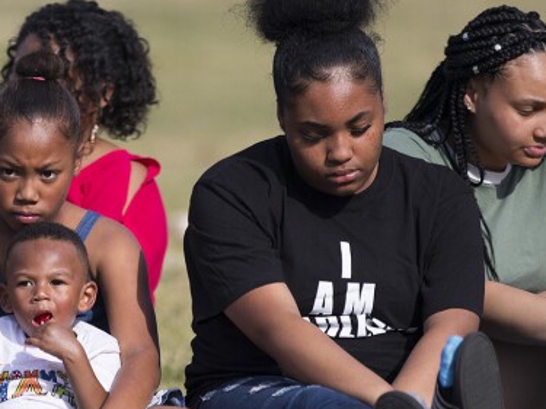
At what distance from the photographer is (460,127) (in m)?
9.17

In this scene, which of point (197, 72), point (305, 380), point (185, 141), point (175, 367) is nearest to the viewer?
point (305, 380)

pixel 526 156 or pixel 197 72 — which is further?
pixel 197 72

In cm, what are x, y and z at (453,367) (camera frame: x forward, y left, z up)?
(726, -37, -34)

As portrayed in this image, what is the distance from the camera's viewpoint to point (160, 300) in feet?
49.3

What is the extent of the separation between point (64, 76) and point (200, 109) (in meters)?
20.4

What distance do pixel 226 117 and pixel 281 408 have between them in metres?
21.5

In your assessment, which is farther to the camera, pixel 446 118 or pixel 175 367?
pixel 175 367

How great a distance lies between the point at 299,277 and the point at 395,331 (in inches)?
12.0

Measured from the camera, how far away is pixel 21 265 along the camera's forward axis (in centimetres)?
815

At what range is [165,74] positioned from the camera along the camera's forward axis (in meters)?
34.9

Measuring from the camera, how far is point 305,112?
807 centimetres

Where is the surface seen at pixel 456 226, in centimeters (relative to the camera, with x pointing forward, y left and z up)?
(841, -44, -5)

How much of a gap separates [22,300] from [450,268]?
102 cm

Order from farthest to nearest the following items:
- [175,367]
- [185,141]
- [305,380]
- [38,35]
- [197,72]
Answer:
[197,72] > [185,141] > [175,367] > [38,35] > [305,380]

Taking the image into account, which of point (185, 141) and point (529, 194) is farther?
point (185, 141)

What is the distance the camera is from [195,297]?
27.9 ft

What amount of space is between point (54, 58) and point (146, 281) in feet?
3.75

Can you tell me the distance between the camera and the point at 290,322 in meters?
7.94

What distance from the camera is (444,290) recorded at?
827 centimetres

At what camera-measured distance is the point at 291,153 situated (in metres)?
8.32

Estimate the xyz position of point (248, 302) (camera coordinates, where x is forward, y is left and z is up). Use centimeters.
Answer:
(803, 6, -22)

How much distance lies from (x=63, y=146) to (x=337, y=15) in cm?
76
